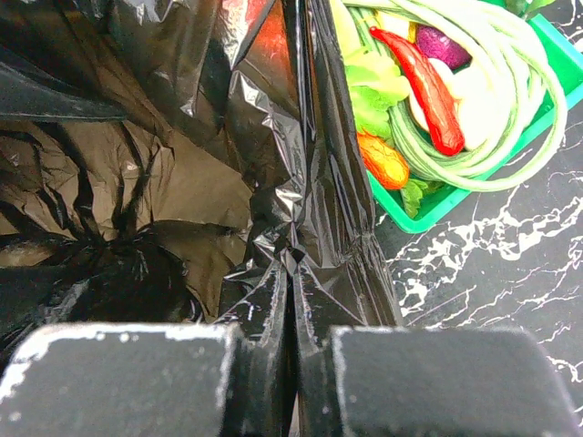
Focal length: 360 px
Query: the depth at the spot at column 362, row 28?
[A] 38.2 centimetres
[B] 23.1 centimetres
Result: A
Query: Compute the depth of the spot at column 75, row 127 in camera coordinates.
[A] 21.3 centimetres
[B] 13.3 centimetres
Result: A
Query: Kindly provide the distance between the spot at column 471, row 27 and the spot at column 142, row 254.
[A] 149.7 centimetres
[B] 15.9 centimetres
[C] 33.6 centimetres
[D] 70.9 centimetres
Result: C
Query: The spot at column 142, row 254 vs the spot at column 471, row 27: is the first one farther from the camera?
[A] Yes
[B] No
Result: B
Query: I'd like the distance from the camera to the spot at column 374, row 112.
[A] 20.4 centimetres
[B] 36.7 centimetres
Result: B
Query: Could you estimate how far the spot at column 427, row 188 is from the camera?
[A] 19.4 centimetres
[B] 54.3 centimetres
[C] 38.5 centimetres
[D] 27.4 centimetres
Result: C
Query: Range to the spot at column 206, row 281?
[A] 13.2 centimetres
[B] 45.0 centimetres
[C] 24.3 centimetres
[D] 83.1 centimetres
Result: C
